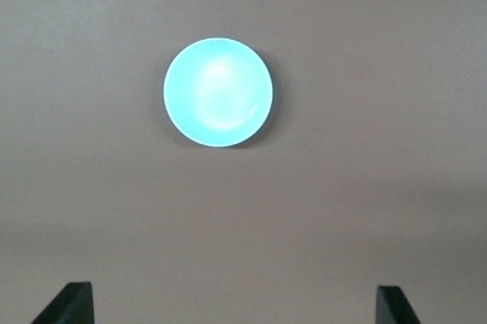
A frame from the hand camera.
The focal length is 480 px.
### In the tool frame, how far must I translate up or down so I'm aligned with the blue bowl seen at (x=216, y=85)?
Up 0.055 meters

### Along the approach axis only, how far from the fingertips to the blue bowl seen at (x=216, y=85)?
Roughly 0.419 meters

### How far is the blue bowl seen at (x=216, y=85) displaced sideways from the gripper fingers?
Left 0.050 meters

